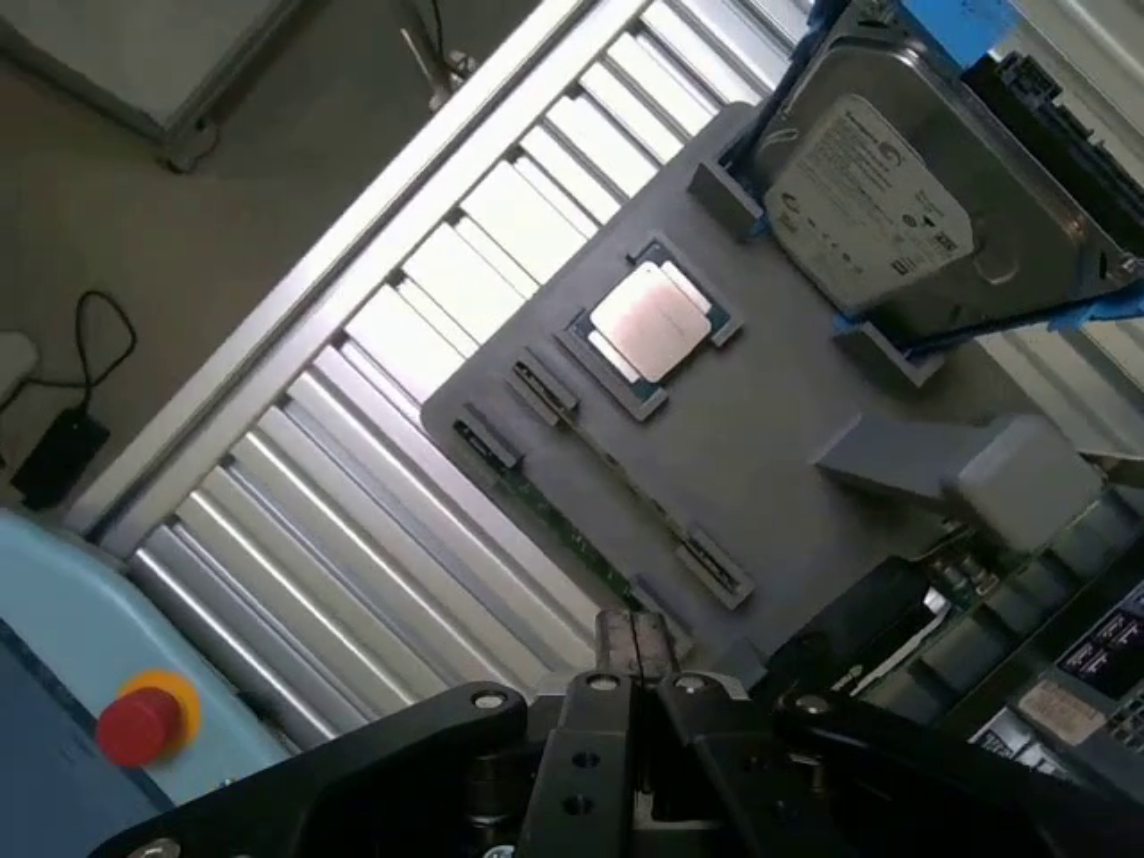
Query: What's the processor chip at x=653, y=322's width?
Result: My estimate is 4.2 cm.
